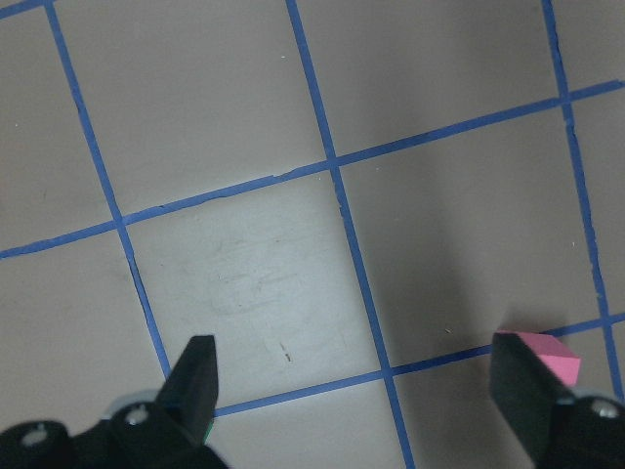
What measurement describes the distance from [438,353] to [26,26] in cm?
54.8

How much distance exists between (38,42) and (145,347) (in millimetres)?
339

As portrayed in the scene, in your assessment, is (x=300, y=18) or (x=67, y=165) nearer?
(x=300, y=18)

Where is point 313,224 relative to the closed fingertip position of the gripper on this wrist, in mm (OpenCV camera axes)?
(-18, -48, 322)

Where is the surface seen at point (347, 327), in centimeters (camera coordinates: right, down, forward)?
(2.9, 10.3, 49.6)

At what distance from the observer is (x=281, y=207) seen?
48.0cm

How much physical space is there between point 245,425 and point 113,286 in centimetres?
21.4

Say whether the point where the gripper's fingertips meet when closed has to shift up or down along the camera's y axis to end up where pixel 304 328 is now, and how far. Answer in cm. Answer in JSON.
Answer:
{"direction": "down", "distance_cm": 6.6}

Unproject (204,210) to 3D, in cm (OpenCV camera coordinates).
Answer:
(-12.3, -2.4, 48.4)

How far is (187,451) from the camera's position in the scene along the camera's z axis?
0.080 metres

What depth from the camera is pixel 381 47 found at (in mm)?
453

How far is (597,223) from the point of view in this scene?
46.8 cm

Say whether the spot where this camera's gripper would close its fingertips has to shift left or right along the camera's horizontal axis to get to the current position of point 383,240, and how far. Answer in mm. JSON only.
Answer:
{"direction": "right", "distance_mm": 55}

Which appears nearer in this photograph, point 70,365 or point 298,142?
point 298,142

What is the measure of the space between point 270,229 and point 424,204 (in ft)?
0.535

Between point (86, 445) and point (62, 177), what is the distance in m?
0.459

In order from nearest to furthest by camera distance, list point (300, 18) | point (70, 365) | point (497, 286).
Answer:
point (300, 18)
point (497, 286)
point (70, 365)

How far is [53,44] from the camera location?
46.5cm

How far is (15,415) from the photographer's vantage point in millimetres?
527

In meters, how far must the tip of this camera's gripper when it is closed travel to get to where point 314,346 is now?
0.352

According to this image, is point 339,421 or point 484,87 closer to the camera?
point 484,87

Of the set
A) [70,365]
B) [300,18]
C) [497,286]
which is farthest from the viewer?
[70,365]

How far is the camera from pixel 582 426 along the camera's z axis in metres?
0.093

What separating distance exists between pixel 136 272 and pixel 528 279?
1.377 ft

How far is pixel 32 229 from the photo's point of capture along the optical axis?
494 mm

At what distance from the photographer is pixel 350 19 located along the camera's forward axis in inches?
17.71

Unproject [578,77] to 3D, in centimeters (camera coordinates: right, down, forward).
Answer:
(25.4, -15.3, 44.8)
